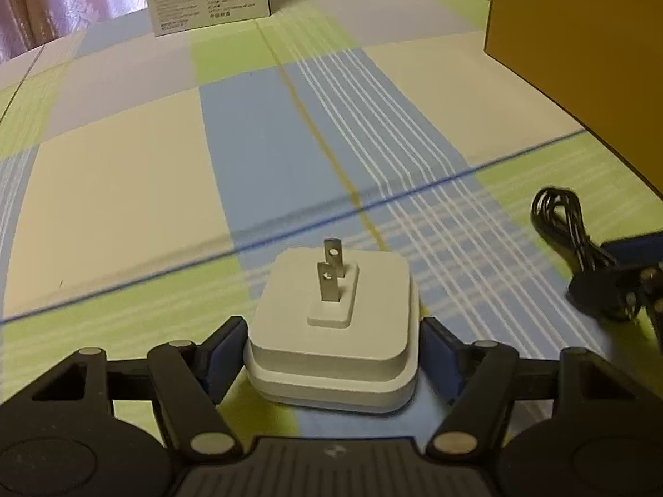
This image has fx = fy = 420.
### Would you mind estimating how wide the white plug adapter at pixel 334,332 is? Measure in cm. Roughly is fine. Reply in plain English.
The physical width of the white plug adapter at pixel 334,332 comes out to 6 cm.

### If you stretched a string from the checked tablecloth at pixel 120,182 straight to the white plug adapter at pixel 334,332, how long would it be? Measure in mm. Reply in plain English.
The distance of the checked tablecloth at pixel 120,182 from the white plug adapter at pixel 334,332 is about 187 mm.

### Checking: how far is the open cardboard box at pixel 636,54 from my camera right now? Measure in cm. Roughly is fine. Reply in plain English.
The open cardboard box at pixel 636,54 appears at a camera distance of 20 cm.

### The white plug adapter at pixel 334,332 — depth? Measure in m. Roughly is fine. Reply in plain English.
In camera coordinates, the white plug adapter at pixel 334,332 has a depth of 0.13 m.

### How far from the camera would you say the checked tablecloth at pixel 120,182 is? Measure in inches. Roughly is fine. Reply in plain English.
Along the camera's viewing axis, the checked tablecloth at pixel 120,182 is 9 in out.

